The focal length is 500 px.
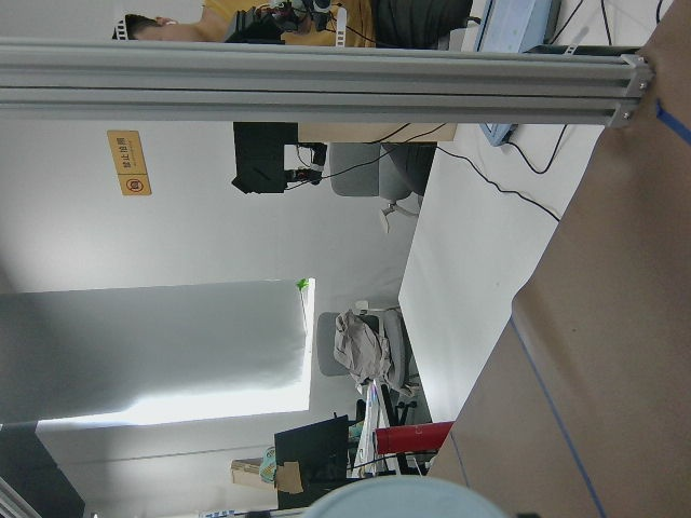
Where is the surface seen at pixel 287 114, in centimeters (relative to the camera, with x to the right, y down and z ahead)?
(-5.4, -13.1, 45.7)

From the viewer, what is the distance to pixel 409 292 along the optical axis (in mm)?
1706

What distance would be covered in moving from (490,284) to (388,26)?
0.807 meters

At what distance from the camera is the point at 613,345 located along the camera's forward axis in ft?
1.867

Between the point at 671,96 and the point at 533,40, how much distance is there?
0.421 meters

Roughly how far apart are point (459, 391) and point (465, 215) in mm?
461

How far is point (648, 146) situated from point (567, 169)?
1.023 ft

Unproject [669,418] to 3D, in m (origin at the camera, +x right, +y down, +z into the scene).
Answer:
(0.321, 0.160, 0.493)

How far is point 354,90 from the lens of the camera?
450mm

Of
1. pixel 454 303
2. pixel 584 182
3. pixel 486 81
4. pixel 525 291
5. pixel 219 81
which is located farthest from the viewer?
pixel 454 303

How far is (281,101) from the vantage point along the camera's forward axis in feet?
1.464

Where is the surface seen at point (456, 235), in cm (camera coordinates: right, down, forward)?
(27.9, -5.5, 127.5)

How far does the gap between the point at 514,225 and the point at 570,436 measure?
1.455 ft

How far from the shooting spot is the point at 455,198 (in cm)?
127.1

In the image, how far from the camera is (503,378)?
837 mm

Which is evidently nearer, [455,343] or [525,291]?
[525,291]

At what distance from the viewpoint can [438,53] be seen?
46.0cm

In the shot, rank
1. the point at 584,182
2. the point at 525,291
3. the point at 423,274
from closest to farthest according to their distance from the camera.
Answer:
1. the point at 584,182
2. the point at 525,291
3. the point at 423,274

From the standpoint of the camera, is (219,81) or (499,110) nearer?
(219,81)

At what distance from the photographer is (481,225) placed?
113.1cm

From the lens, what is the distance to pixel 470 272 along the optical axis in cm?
120.3

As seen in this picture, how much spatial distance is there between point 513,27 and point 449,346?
2.647ft

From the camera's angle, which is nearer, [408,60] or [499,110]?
[408,60]
